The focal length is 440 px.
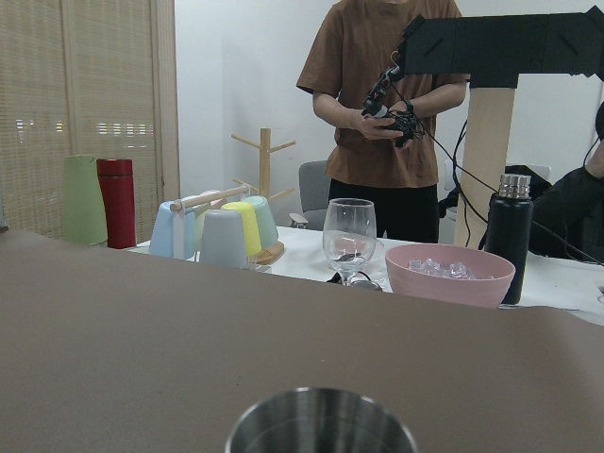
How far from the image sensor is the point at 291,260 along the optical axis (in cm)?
99.1

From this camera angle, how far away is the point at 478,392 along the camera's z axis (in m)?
0.334

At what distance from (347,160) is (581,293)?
0.814 meters

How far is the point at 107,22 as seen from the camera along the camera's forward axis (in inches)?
61.49

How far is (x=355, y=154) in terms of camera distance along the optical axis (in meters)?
1.449

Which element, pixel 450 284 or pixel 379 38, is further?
pixel 379 38

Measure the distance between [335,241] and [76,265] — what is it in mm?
349

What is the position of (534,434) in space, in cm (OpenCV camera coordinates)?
(15.4, 13.6, 28.9)

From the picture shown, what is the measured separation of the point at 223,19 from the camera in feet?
8.117

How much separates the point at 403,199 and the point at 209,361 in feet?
3.873

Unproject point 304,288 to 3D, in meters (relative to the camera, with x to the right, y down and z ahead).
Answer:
(0.002, 0.072, 0.535)

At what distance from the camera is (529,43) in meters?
0.942

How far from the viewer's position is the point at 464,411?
12.24 inches

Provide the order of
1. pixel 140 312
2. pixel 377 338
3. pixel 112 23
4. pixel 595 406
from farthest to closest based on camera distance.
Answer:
pixel 112 23 → pixel 140 312 → pixel 377 338 → pixel 595 406

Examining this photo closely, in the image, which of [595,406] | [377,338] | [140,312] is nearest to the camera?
[595,406]

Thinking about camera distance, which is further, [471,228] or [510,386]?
[471,228]

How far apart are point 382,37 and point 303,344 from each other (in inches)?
47.61

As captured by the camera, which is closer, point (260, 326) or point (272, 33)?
point (260, 326)

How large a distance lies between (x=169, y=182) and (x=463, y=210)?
138.3cm

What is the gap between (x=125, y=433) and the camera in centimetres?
27.8

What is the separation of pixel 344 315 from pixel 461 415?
0.565 feet

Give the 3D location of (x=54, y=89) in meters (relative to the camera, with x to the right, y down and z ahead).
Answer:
(-0.792, -0.446, 1.396)

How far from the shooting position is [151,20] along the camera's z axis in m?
1.749
